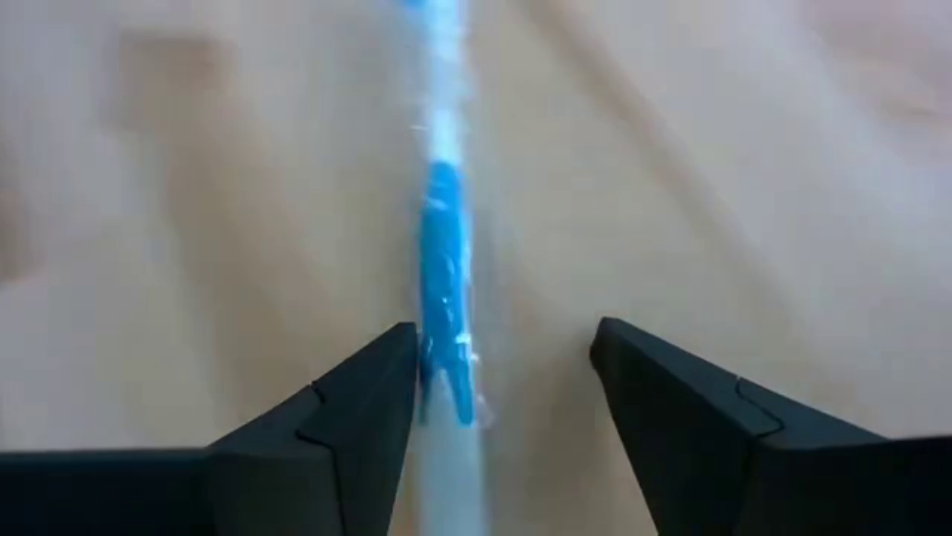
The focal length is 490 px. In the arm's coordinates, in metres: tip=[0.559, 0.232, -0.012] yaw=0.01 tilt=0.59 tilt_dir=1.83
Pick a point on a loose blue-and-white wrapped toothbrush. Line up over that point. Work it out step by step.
Loose blue-and-white wrapped toothbrush: pixel (444, 253)
Going straight down, the gripper lands at: (519, 345)
Offset right in the picture ~ -0.015 m
Offset up in the picture ~ 0.017 m
Picture right, in the arm's axes = (cos(yaw), sin(yaw)) = (cos(0.01), sin(0.01)) = (1.000, 0.010)
Picture up, in the arm's axes = (-sin(yaw), cos(yaw)) = (-0.010, 1.000)
Move = offset right * picture right + offset up * picture up = -0.015 * (1.000, 0.010) + 0.017 * (-0.010, 1.000) = (-0.015, 0.017) m
Goal = tip + move = (0.559, 0.232) + (-0.015, 0.017) = (0.544, 0.249) m
Distance to move = sqrt((-0.015)**2 + 0.017**2) = 0.023 m
Lined up to begin with (within 0.02 m)? 0.023 >= 0.02, so no
